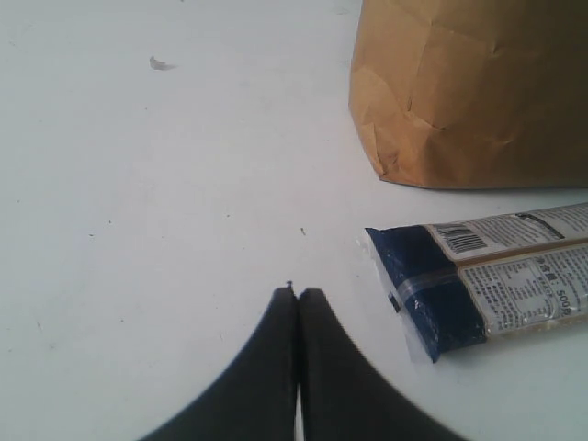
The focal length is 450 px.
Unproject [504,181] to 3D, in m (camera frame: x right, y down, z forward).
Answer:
(0.167, -0.015, 0.358)

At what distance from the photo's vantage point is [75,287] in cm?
27.3

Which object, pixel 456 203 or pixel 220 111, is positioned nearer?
pixel 456 203

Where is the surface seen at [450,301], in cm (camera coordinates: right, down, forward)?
(9.1, 5.9, 26.2)

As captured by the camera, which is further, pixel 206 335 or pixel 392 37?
pixel 392 37

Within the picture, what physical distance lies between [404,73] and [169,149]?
198mm

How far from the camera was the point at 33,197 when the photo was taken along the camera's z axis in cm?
32.4

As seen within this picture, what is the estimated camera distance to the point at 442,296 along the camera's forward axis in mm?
264

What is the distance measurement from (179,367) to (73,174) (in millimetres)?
185

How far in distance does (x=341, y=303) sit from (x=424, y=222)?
103 mm

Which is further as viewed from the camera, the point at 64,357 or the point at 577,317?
the point at 577,317

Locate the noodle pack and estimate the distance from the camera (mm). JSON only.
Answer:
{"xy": [478, 286], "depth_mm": 270}

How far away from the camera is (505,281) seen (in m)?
0.27

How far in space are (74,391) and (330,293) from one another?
5.86 inches

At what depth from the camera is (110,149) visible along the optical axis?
37.3cm

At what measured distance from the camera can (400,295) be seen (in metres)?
0.28

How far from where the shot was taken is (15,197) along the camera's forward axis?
1.059ft

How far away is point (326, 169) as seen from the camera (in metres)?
0.38
